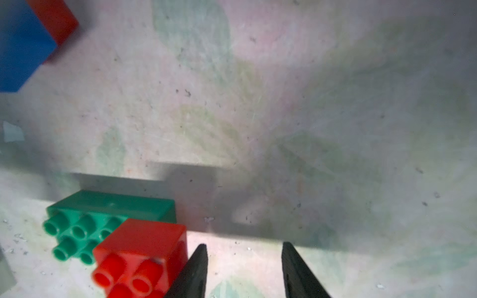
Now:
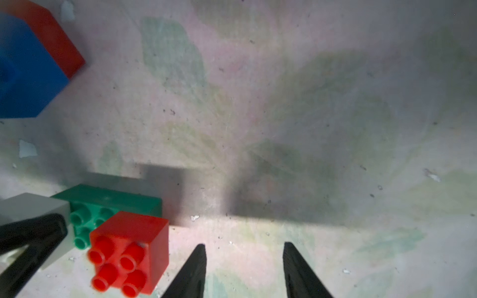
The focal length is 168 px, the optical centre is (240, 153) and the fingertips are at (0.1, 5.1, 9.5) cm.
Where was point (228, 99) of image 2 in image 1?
[258, 79]
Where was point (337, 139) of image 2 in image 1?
[393, 134]
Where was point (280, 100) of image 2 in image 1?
[325, 82]
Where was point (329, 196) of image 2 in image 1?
[372, 203]
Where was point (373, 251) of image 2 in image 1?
[416, 266]
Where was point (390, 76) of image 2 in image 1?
[474, 55]
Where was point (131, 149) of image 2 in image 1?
[135, 137]
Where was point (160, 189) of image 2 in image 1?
[170, 187]
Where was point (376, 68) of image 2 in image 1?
[457, 44]
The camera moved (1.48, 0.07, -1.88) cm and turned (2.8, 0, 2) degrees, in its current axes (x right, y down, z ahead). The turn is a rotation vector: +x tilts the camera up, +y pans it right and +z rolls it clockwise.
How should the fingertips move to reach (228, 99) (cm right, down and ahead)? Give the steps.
Match in image 1: (258, 79)
Lens distortion: small
Without the rotation = (258, 79) rotated by (-2.8, 0, -2) degrees = (255, 88)
Disparity in x = 255 - 228 = 27 px
Pixels from centre = 255 - 240 = 15 px
Depth = (focal length * move right - pixels from centre * move ahead) / disparity = (168 * 1.48 - 15 * (-1.88)) / 27 = (248.64 - (-28.2)) / 27 = 276.84 / 27 = 10.3 cm
Right of the camera ~ -0.7 cm
Down from the camera ~ -3.1 cm
Offset = (right, down, depth) - fingertips = (-0.7, -3.1, 10.3) - (0.1, 5.1, 9.5) = (-0.8, -8.2, 0.8) cm
Between the fingers? no
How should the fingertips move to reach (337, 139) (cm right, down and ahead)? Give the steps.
Match in image 1: (393, 134)
Lens distortion: small
Without the rotation = (393, 134) rotated by (-2.8, 0, -2) degrees = (392, 137)
Disparity in x = 392 - 337 = 55 px
Pixels from centre = 392 - 240 = 152 px
Depth = (focal length * move right - pixels from centre * move ahead) / disparity = (168 * 1.48 - 152 * (-1.88)) / 55 = (248.64 - (-285.76)) / 55 = 534.4 / 55 = 9.7 cm
Right of the camera = (x - centre x) * depth / focal length = (337 - 240) * 9.7 / 168 = 5.6 cm
Down from the camera = (y - centre y) * depth / focal length = (139 - 153) * 9.7 / 168 = -0.8 cm
Offset = (right, down, depth) - fingertips = (5.6, -0.8, 9.7) - (0.1, 5.1, 9.5) = (5.5, -5.9, 0.2) cm
Between the fingers? no
